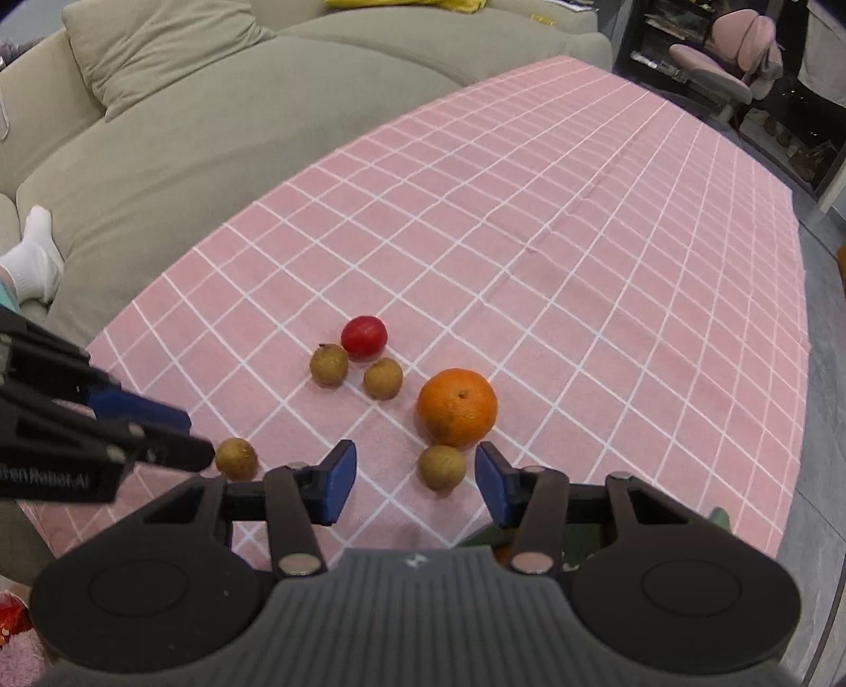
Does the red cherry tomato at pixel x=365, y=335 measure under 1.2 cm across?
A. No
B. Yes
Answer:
A
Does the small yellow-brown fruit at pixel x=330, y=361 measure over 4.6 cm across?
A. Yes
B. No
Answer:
B
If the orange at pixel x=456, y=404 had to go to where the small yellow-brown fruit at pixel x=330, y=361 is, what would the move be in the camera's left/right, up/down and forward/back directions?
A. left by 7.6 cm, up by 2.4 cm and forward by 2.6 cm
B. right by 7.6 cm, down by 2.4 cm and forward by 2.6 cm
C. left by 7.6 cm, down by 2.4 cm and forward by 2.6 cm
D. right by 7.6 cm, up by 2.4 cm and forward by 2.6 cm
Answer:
A
